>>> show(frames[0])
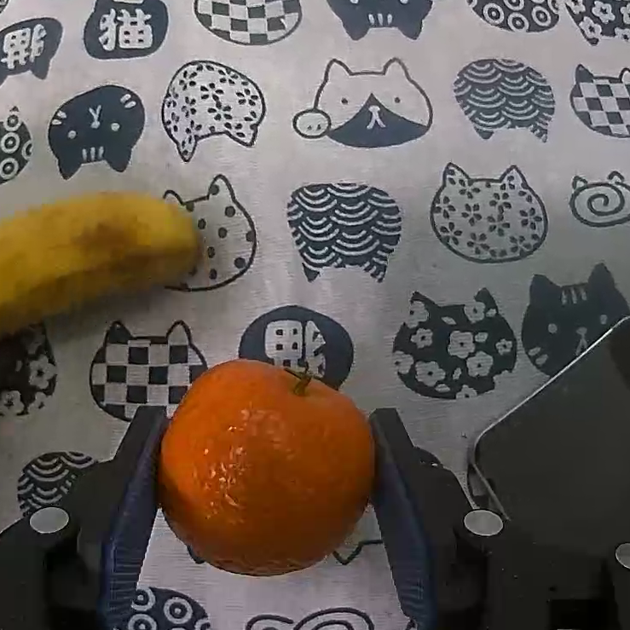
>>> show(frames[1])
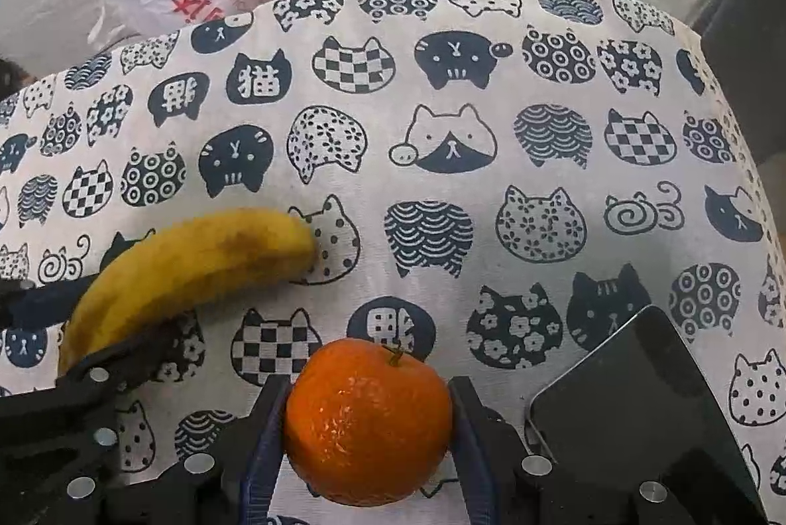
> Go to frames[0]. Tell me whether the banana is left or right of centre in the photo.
left
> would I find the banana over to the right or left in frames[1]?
left
